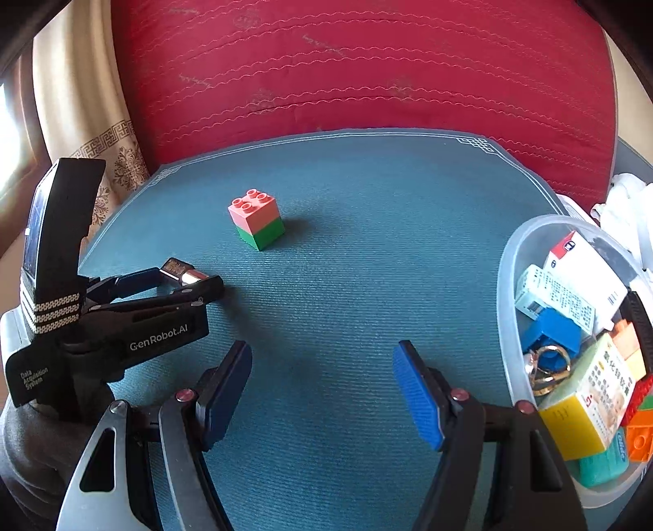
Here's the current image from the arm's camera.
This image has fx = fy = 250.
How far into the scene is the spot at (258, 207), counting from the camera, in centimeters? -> Close to 19 cm.
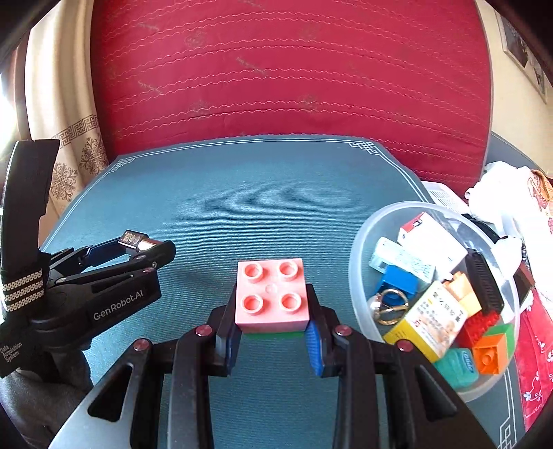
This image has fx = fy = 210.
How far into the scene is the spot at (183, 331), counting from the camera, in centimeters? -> Close to 16 cm.
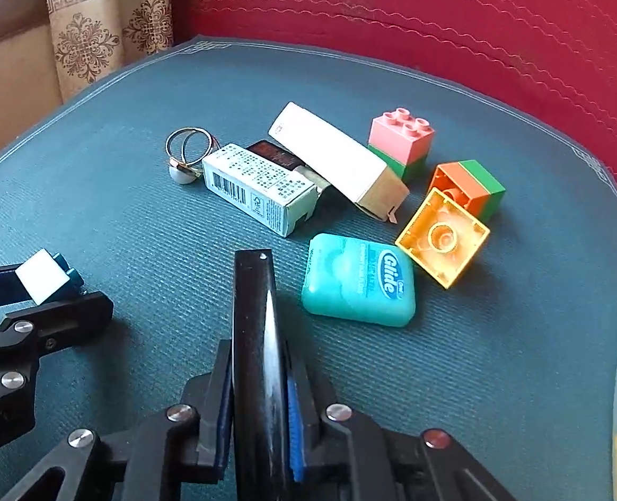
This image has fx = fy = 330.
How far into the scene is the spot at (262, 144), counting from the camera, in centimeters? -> Close to 20 cm.
